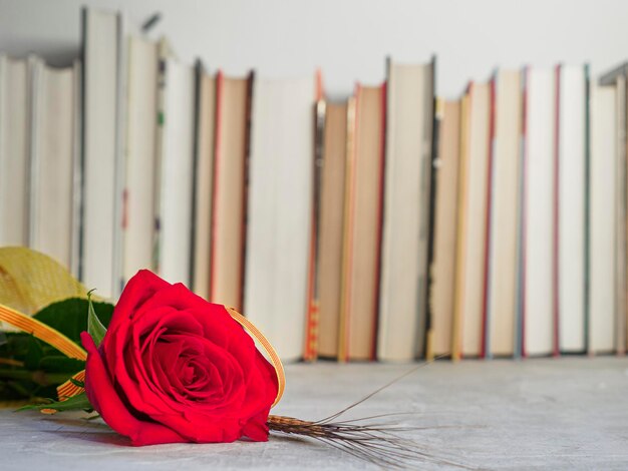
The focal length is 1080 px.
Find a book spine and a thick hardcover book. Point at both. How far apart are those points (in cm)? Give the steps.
Book spine: at (430, 219), depth: about 76.3 cm
Thick hardcover book: at (406, 210), depth: about 76.3 cm
Gap across the image: about 1.8 cm
Depth gap = 76.3 - 76.3 = 0.0 cm
Straight-line distance = sqrt(gap across the image^2 + depth gap^2) = sqrt(1.8^2 + 0.0^2) = 1.8 cm
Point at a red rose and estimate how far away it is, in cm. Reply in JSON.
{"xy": [178, 369], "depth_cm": 48.8}
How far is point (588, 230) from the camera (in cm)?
77.9
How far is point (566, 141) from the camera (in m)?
0.779
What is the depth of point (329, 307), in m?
0.763
